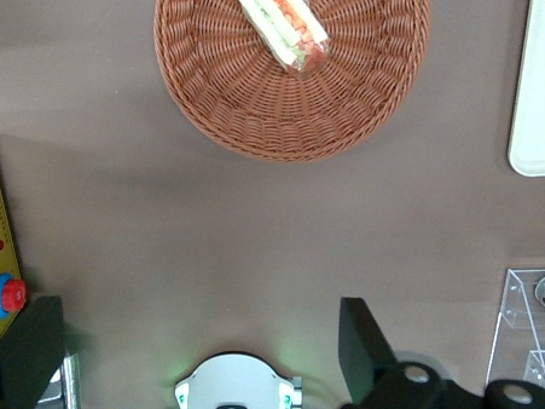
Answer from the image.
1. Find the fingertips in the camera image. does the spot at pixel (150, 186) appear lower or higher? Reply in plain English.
In the camera image, the spot at pixel (150, 186) appears higher than the fingertips.
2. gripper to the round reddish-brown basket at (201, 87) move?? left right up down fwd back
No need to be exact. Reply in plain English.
I'd say 3 cm left, 6 cm up and 41 cm forward.
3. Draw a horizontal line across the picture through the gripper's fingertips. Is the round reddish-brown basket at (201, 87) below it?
No.
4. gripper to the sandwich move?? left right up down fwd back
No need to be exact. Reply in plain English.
I'd say 5 cm right, 15 cm up and 32 cm forward.
